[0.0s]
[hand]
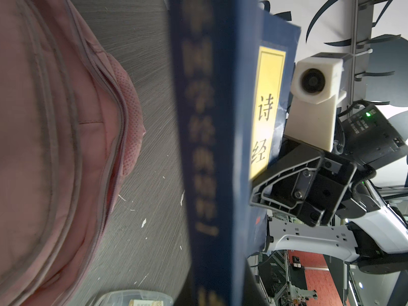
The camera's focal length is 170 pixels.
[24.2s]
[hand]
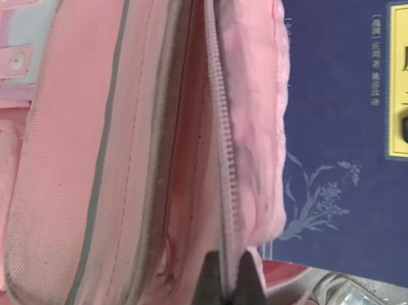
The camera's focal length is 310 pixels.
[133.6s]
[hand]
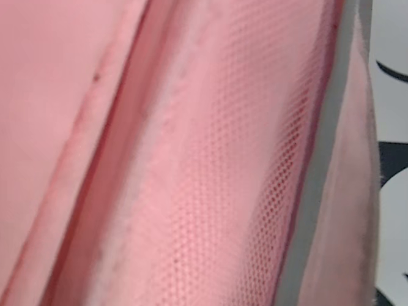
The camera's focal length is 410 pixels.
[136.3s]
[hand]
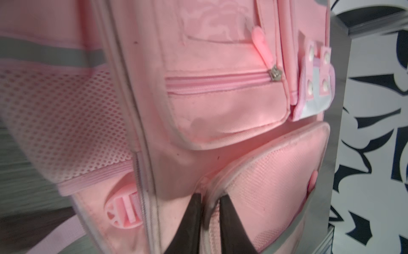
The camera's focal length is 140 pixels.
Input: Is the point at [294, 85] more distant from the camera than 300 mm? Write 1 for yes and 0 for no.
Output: 0
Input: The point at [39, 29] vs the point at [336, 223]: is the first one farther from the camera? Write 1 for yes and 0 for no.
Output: 0
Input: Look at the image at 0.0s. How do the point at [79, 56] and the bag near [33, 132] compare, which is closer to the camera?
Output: the bag near [33, 132]
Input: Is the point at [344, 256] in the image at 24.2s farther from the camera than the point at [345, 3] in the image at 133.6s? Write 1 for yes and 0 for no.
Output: 1
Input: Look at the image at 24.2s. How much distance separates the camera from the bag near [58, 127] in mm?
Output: approx. 200 mm
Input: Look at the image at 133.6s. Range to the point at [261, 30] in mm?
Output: approx. 113 mm
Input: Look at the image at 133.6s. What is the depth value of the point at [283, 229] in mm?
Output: approx. 149 mm
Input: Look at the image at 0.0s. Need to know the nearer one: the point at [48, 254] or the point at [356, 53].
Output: the point at [48, 254]
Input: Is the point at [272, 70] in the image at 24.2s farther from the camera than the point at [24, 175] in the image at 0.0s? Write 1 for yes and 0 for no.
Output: 0
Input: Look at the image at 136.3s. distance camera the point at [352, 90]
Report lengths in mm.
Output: approx. 538 mm
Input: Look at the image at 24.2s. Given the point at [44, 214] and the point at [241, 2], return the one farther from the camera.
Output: the point at [44, 214]
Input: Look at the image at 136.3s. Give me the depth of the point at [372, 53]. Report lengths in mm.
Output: approx. 492 mm
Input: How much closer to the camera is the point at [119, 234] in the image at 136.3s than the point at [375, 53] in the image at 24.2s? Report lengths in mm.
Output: 70 mm
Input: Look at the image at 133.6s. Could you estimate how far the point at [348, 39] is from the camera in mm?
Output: approx. 176 mm
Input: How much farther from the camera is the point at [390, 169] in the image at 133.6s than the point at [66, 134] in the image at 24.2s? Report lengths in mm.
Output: 444 mm
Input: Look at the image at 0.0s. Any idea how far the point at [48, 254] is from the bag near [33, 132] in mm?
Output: approx. 87 mm
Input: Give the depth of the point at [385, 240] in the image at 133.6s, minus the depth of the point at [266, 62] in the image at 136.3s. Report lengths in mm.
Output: 549 mm
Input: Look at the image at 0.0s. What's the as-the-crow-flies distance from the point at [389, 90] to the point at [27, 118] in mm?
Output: approx. 729 mm
